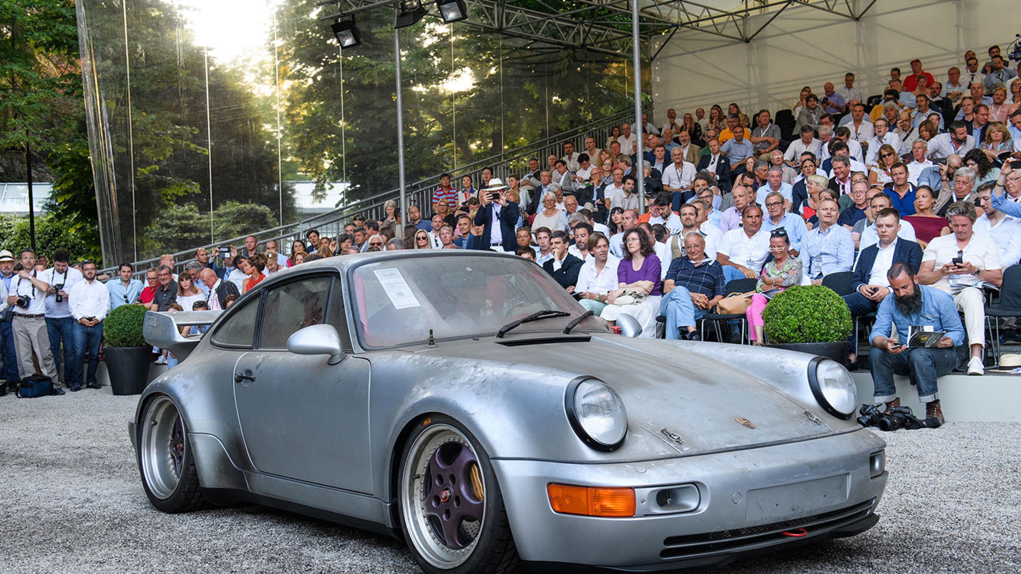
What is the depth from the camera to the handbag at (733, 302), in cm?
883.6
